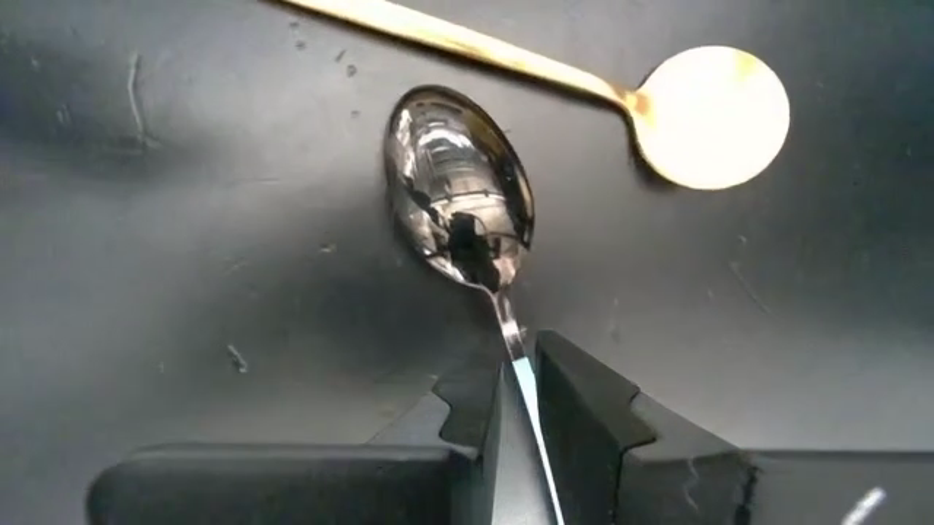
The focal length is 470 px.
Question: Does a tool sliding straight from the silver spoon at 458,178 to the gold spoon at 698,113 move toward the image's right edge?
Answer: yes

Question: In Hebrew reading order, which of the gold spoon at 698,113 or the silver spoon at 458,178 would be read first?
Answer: the gold spoon

